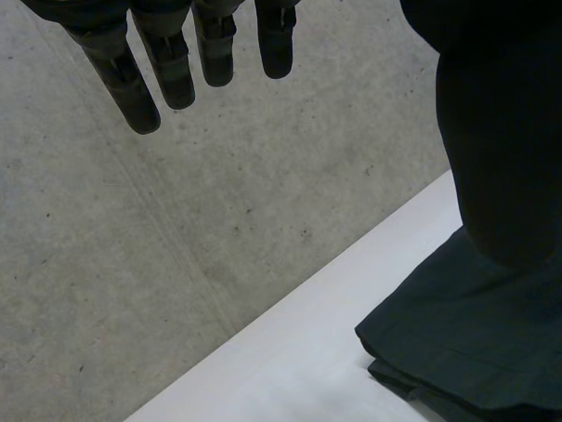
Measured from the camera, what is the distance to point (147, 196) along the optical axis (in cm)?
59.6

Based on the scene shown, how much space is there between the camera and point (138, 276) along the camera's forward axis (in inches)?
22.68

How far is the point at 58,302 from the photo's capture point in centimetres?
52.8

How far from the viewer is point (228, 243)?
0.640 metres

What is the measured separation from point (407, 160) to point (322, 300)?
0.444 meters

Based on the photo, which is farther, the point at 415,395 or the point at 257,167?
the point at 257,167

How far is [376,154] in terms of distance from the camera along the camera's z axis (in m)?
0.795

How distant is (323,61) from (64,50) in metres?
0.478

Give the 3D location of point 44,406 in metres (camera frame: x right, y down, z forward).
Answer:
(-0.328, 0.271, 0.507)

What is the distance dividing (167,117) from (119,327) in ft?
1.142

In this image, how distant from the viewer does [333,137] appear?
2.477 ft

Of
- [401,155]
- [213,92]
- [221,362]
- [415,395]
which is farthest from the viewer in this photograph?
[401,155]

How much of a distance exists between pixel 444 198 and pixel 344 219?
0.194 meters

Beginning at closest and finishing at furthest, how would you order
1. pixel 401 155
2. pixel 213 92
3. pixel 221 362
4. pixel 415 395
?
1. pixel 415 395
2. pixel 221 362
3. pixel 213 92
4. pixel 401 155

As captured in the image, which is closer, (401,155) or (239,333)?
(239,333)

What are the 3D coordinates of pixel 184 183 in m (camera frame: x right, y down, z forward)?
(-0.164, -0.047, 0.623)

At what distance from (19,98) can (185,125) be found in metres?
0.240

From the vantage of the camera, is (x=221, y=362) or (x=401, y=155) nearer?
(x=221, y=362)

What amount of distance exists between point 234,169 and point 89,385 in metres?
0.404

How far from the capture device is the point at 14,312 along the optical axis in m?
0.507

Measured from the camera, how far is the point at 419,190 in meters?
0.832

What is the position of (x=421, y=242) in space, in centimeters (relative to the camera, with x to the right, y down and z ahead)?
(20.8, 4.6, 53.8)

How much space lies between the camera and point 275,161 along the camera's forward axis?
0.696 m
